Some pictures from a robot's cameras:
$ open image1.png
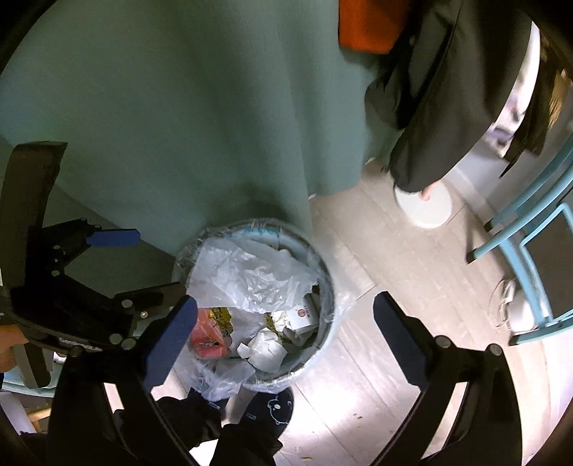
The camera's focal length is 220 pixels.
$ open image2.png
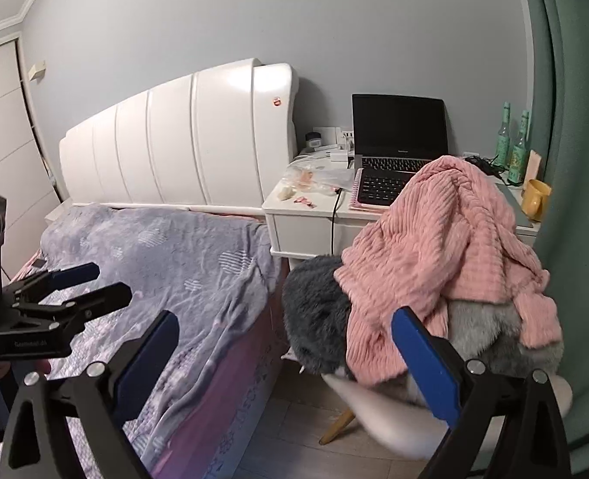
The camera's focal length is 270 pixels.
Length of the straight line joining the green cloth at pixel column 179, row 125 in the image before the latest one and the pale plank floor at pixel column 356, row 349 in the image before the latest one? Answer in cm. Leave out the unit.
60.1
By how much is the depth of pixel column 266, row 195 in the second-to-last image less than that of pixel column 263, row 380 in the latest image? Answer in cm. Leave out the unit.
42.1
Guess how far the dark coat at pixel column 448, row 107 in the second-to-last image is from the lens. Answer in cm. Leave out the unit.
20.0
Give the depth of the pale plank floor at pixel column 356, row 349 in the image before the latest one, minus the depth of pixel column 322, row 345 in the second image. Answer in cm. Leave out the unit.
8.0
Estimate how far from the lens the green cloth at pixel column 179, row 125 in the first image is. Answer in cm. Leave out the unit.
21.0
